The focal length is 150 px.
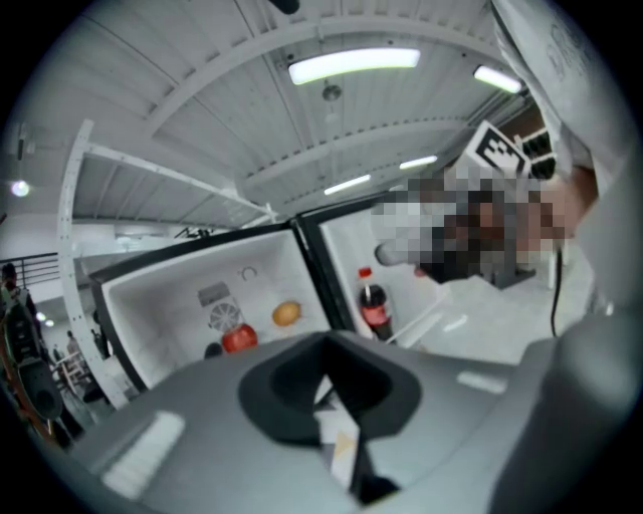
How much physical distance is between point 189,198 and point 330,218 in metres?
1.127

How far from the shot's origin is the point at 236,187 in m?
2.016

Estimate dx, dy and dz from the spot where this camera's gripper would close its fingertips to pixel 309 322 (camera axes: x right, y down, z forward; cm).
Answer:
(-4.3, 12.6, 28.2)

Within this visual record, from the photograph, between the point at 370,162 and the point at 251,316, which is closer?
the point at 251,316

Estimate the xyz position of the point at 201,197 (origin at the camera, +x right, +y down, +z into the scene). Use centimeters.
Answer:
(-88.7, -43.8, 89.3)

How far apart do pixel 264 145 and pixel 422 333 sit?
2603mm

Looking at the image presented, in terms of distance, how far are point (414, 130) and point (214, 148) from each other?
11.110 feet

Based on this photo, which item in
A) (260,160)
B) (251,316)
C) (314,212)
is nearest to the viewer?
(314,212)

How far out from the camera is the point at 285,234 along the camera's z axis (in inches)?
13.59

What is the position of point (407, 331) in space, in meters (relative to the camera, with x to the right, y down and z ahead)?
(0.240, 0.213, 0.373)

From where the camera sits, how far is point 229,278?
40.8 cm

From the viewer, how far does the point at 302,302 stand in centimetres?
39.2

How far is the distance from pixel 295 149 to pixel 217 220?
1728 mm

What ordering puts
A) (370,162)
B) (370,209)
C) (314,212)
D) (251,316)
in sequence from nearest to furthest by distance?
(314,212), (370,209), (251,316), (370,162)

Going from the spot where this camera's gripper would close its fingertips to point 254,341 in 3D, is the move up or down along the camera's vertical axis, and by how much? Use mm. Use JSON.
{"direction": "down", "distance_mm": 136}

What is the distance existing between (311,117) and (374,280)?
2304 mm

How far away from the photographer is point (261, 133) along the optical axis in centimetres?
157.5

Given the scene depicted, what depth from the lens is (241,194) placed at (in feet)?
6.894

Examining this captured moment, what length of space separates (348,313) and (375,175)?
16.190 feet

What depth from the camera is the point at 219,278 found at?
387mm

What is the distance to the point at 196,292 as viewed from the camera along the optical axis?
1.101 feet

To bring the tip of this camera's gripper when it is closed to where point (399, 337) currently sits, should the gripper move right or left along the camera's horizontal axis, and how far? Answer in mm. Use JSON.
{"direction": "right", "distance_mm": 203}

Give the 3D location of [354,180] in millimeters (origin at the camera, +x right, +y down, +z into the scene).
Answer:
(757, -1863, 3399)

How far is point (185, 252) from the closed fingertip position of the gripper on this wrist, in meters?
0.249

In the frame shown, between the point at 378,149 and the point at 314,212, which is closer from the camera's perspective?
the point at 314,212

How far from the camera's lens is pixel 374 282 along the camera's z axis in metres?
0.361

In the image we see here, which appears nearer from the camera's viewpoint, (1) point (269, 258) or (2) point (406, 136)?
(1) point (269, 258)
